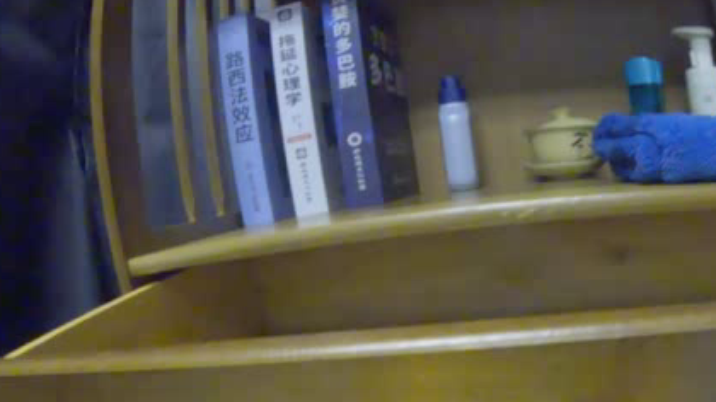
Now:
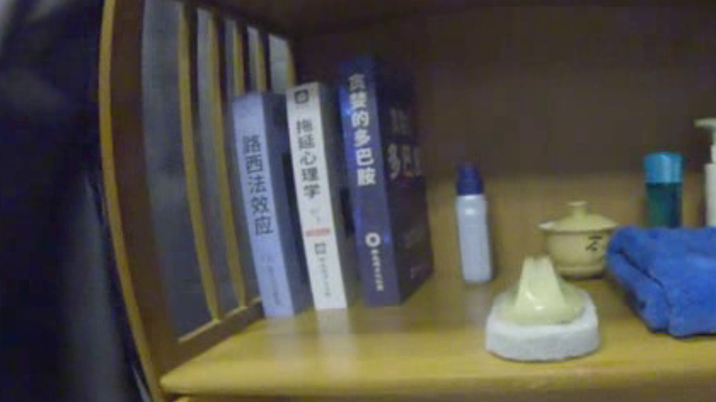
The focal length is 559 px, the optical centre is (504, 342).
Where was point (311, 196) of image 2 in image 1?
[292, 104]
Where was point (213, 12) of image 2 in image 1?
out of view
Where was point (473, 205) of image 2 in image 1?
[455, 111]
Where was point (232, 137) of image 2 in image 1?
[216, 55]
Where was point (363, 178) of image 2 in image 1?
[345, 81]
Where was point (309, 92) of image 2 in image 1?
[292, 11]
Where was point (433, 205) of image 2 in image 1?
[416, 124]
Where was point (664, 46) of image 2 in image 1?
out of view
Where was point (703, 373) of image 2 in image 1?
[705, 200]
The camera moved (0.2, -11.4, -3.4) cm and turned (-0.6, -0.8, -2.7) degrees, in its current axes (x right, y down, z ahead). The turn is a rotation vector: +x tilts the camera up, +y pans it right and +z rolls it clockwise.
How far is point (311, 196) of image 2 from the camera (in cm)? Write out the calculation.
In image 1: (292, 104)
Lens distortion: too large to triangulate
Depth by eye ≈ 49.6 cm
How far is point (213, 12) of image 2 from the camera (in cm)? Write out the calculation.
In image 1: out of view, so can't triangulate
Depth by eye ≈ 39.2 cm
